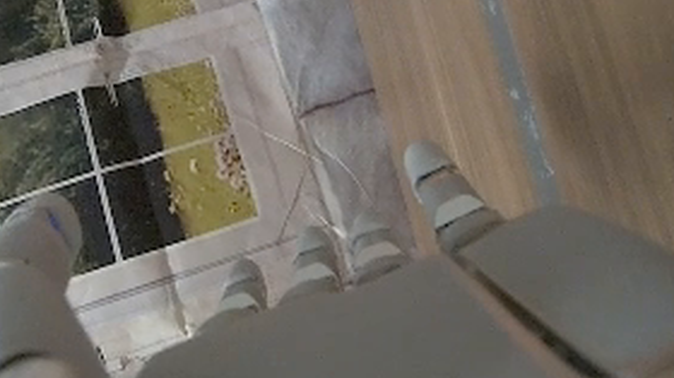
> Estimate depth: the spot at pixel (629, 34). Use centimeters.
17.6cm
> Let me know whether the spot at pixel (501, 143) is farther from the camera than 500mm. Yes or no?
no
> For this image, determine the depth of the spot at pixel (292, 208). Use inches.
19.1in
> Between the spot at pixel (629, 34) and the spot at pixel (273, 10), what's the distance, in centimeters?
38.1cm
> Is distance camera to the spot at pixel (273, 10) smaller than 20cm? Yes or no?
no
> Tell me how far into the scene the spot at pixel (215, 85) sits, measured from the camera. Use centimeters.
48.5cm
